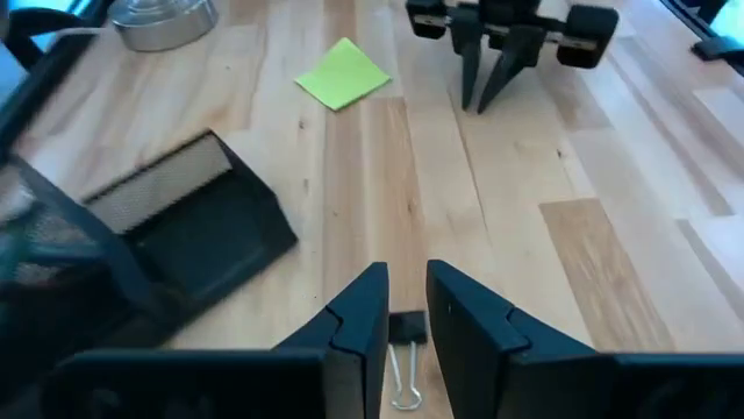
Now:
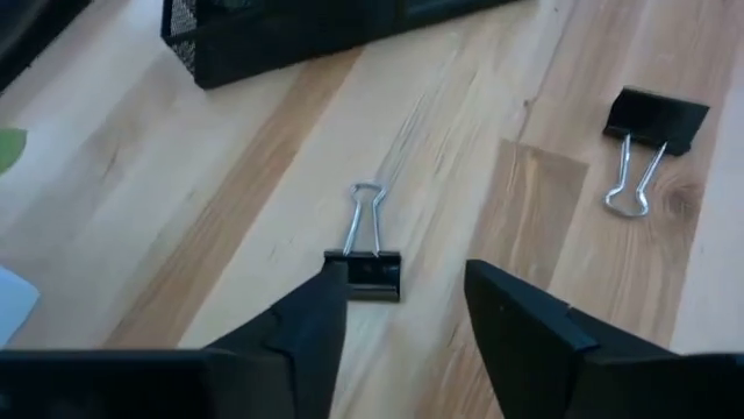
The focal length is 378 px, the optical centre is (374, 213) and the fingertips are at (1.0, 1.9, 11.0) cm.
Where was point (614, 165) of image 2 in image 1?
[390, 372]
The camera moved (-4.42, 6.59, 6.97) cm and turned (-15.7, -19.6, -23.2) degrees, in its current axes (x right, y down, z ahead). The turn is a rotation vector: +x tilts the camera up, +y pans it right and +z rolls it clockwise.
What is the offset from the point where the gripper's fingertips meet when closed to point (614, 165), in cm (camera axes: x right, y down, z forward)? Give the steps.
Match in image 1: (390, 372)
Lens distortion: small
Without the rotation = (390, 372) rotated by (15.7, 19.6, 23.2) degrees = (473, 286)
Parallax in x = 473 - 614 = -141 px
Pixels from centre = 473 - 374 = 99 px
Depth = (focal length * move right - pixels from centre * move ahead) / parallax = (378 * (-4.42) - 99 * 6.97) / (-141) = (-1670.76 - 690.03) / (-141) = -2360.79 / (-141) = 16.7 cm
Right of the camera = (x - centre x) * depth / focal length = (614 - 374) * 16.7 / 378 = 10.6 cm
Down from the camera = (y - centre y) * depth / focal length = (165 - 213) * 16.7 / 378 = -2.1 cm
From the fingertips = (right, down, depth) - fingertips = (10.6, -2.1, 16.7) - (1.0, 1.9, 11.0) = (9.6, -4.0, 5.7) cm
Between the fingers? no
